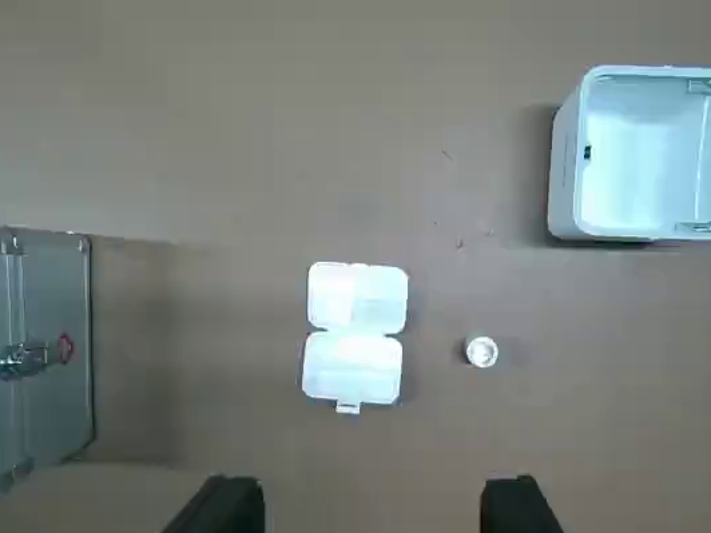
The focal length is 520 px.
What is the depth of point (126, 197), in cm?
58.1
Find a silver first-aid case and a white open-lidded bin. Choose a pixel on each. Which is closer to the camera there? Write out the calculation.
Silver first-aid case: at (32, 274), depth ≈ 49.3 cm
White open-lidded bin: at (667, 152), depth ≈ 55.8 cm
Compare the depths: 49.3 < 55.8
Answer: silver first-aid case
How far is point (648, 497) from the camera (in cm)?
61.5
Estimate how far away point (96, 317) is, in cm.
59.8
